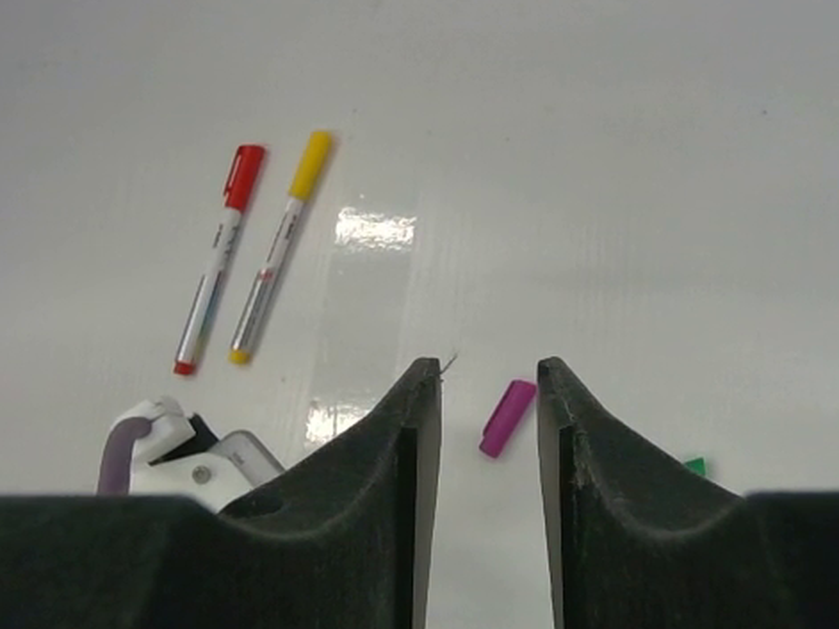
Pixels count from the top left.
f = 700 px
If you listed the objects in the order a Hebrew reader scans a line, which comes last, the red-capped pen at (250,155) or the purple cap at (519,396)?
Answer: The red-capped pen
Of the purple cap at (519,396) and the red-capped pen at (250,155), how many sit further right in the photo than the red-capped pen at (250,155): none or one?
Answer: One
